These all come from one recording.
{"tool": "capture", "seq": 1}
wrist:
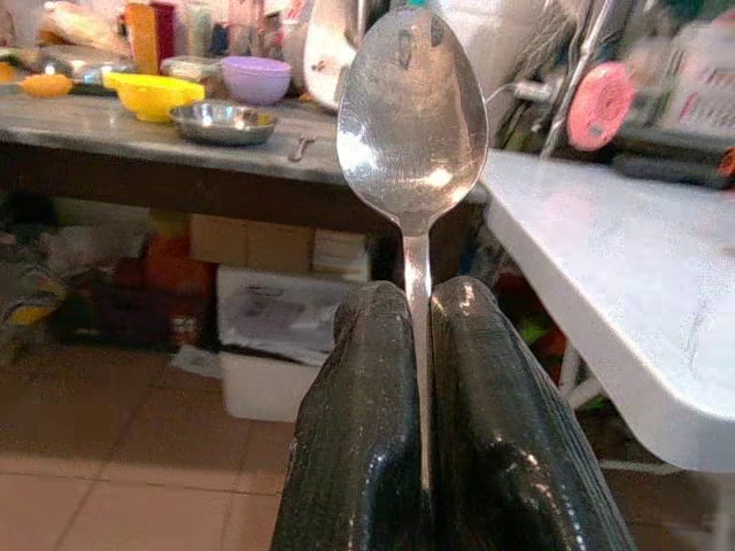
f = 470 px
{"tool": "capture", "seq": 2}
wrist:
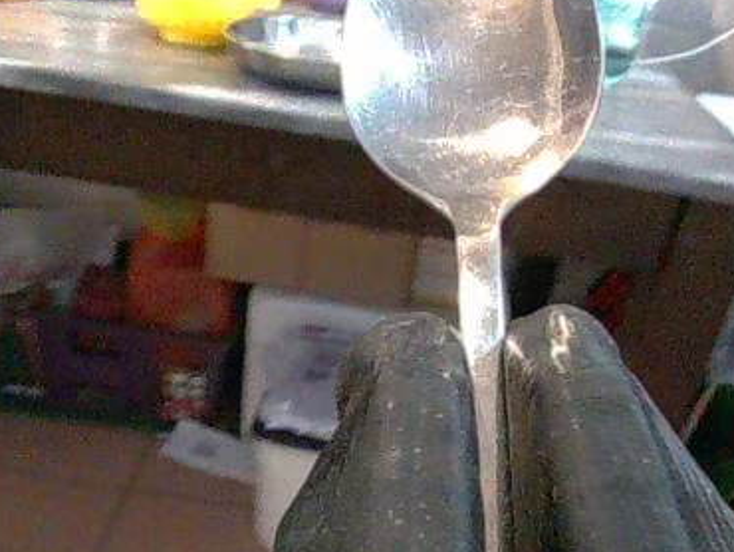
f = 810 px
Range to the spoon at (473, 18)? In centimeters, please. roughly 12.4 centimetres
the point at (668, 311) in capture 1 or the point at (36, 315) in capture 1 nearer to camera the point at (668, 311) in capture 1
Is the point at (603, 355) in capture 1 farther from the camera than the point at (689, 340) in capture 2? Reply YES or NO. NO
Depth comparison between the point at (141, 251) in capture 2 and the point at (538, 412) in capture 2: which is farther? the point at (141, 251) in capture 2
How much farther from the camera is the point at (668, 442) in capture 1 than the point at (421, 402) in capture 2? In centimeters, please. 20.9 centimetres
